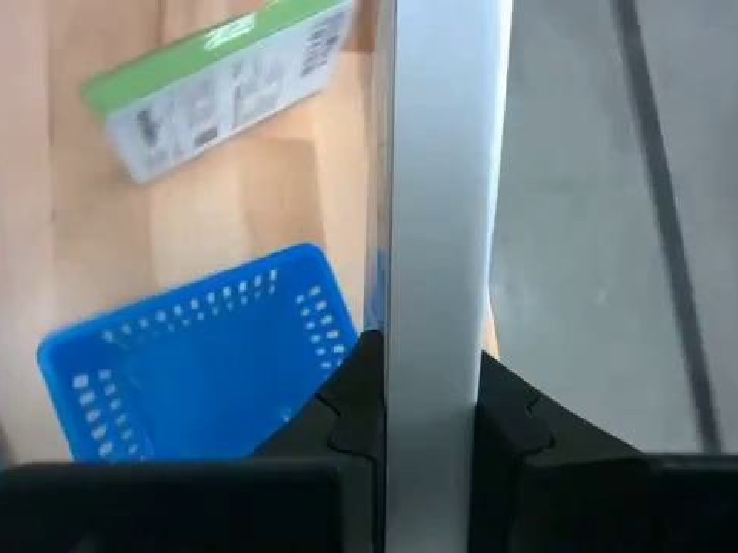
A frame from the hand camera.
Camera-to-point 99,205 range? -> About 247 millimetres.
Camera-to-point 552,51 range? -> About 1409 millimetres.
Camera-to-point 140,180 range? -> About 248 millimetres.
Camera-to-point 638,271 range? -> About 1355 millimetres.
Camera-to-point 704,403 range? -> About 1350 millimetres.
